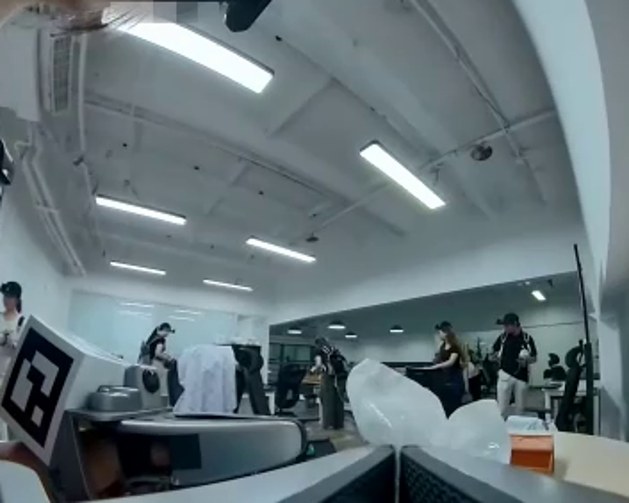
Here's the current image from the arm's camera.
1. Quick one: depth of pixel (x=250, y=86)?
1.87m.
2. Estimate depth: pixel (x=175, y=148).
3.64m.
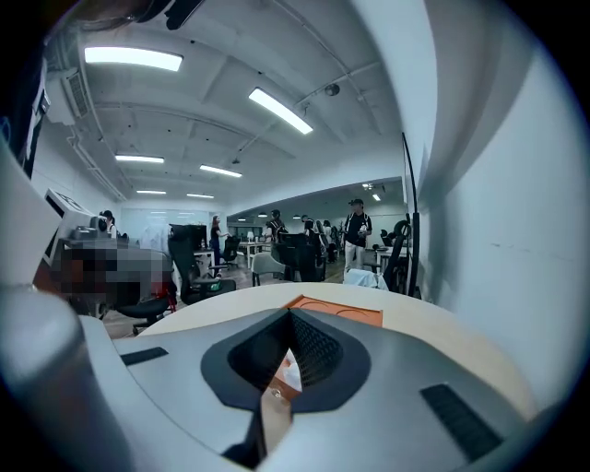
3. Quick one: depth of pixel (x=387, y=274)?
1.14m.
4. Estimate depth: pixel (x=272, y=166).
4.52m.
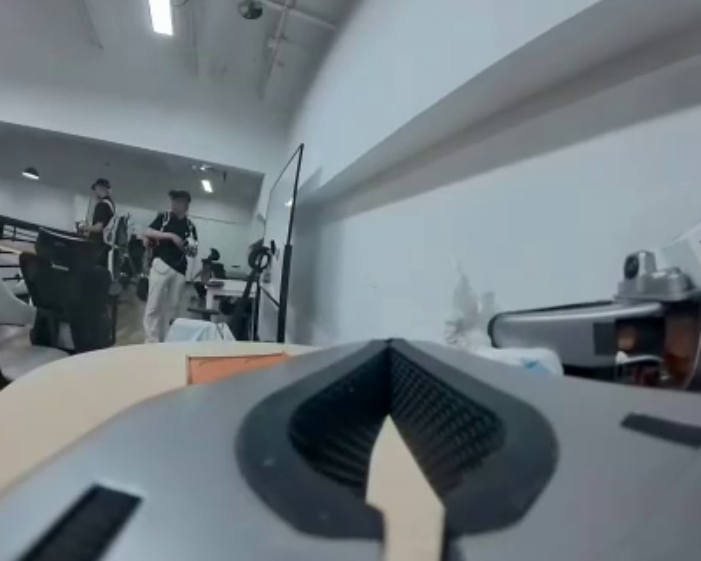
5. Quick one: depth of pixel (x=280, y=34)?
1.69m.
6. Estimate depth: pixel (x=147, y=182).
4.64m.
